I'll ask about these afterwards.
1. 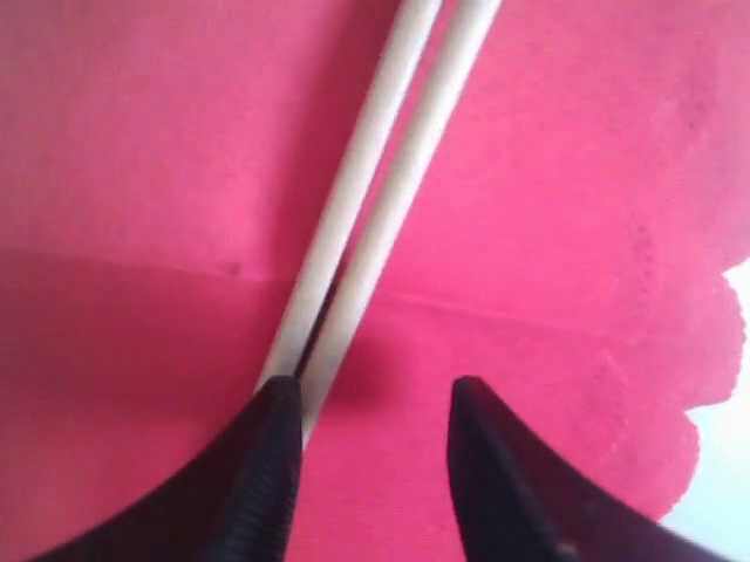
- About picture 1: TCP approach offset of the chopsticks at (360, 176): 0.6 inches
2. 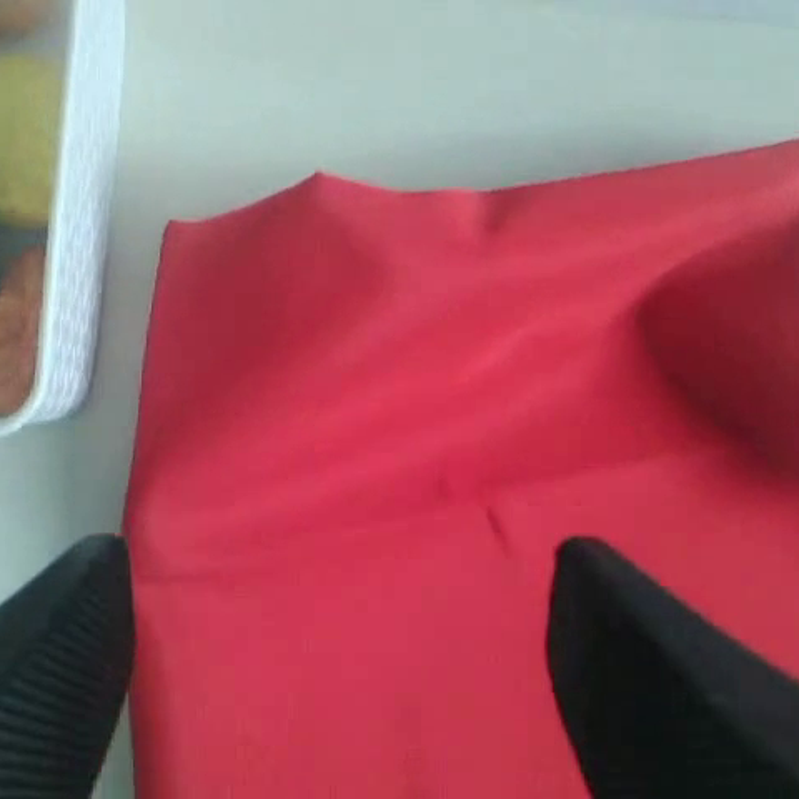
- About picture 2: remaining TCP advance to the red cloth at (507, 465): 7.3 inches
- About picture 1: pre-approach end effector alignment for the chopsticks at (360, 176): left by 0.2 inches / up by 1.9 inches
